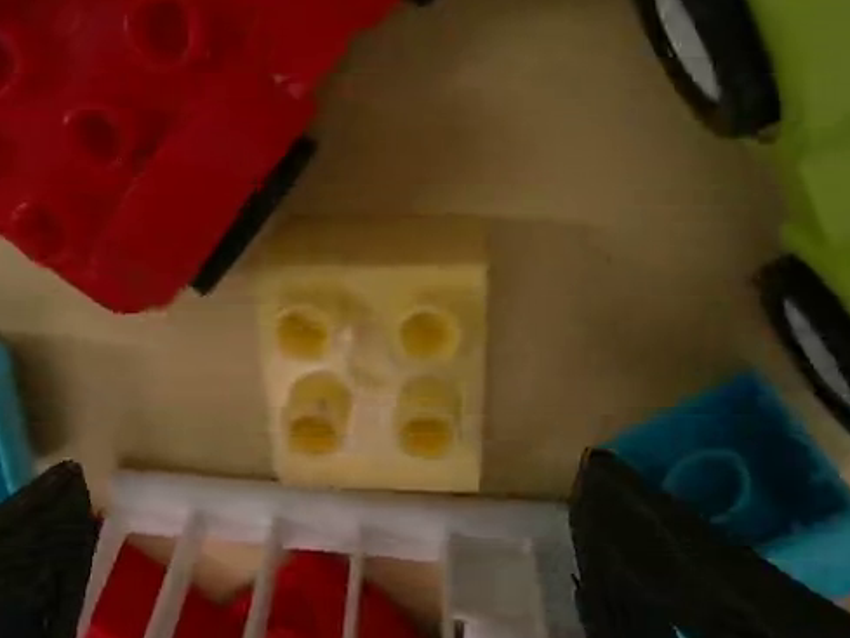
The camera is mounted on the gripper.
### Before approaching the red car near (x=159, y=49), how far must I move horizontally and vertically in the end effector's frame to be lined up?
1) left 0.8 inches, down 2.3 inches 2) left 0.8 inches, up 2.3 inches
2)

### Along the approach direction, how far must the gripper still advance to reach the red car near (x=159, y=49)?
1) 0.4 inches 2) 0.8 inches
1)

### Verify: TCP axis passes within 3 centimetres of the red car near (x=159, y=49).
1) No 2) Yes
1)

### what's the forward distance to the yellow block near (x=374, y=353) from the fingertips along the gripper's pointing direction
0.3 inches

